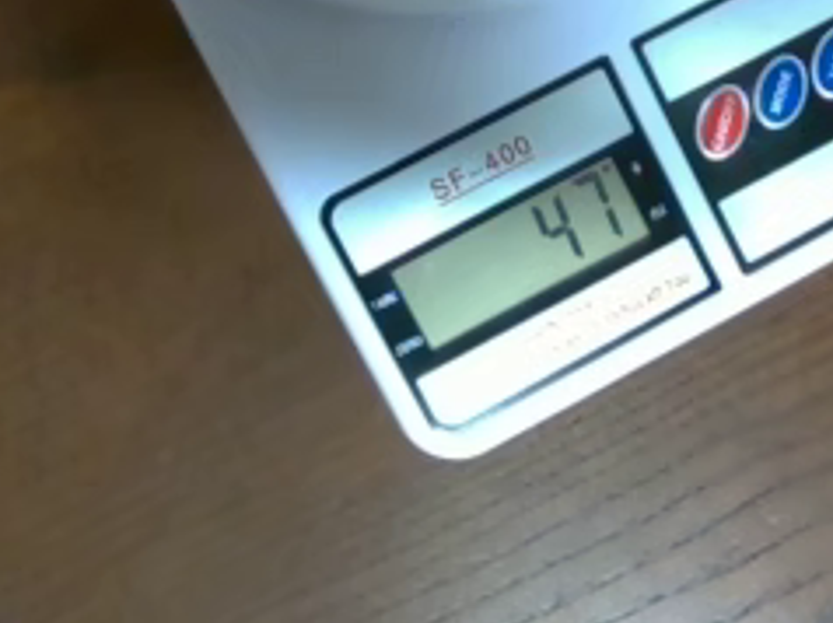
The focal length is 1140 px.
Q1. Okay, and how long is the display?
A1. about 51 millimeters

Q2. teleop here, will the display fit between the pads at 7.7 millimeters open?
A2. no

